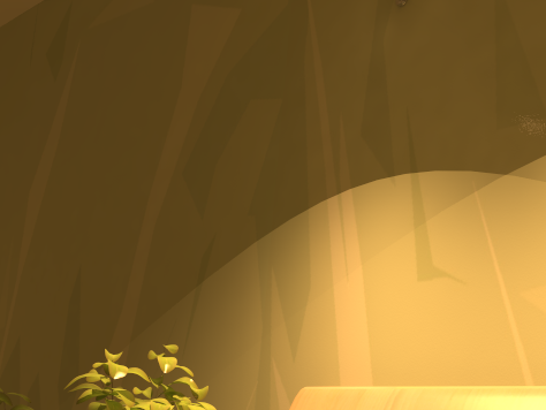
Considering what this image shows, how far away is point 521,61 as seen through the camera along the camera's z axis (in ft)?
6.83

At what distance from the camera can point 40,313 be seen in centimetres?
340

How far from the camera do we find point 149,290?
9.59 ft

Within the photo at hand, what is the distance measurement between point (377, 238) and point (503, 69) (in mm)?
454

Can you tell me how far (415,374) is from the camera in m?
2.10

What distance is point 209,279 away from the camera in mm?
2714

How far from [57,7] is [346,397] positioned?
90.0 inches

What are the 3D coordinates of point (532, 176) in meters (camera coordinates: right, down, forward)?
(0.50, -0.05, 1.99)

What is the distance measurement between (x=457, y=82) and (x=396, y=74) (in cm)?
19

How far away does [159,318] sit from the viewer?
2852 mm

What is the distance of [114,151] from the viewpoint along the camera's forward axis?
10.7 feet

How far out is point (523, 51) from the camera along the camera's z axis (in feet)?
6.84

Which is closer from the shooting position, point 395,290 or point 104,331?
point 395,290

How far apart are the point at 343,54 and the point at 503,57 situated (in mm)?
494

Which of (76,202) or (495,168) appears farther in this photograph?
(76,202)

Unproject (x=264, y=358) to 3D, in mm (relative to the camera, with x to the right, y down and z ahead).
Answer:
(-21, 373, 2468)

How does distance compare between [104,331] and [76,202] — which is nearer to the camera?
[104,331]

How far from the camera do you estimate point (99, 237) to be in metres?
3.21

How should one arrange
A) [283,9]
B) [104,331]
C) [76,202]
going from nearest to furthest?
[283,9] < [104,331] < [76,202]

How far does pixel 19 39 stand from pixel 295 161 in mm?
1931

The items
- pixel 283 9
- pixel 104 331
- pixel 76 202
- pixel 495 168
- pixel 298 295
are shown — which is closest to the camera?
pixel 495 168

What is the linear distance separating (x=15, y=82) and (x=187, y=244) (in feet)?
4.97

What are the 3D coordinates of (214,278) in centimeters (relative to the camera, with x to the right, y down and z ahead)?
(-15, 19, 270)
